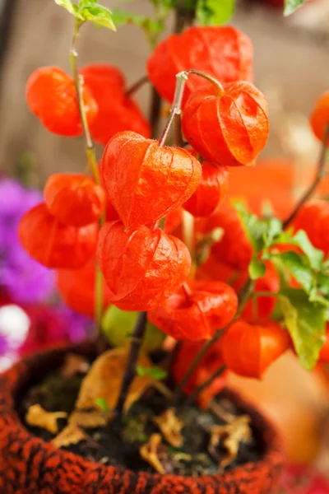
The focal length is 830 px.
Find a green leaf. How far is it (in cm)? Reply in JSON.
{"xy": [303, 324], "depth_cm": 44.5}
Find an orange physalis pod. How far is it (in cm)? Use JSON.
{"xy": [146, 178], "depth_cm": 36.3}
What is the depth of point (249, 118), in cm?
39.3
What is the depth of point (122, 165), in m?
0.368
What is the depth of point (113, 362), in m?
0.506
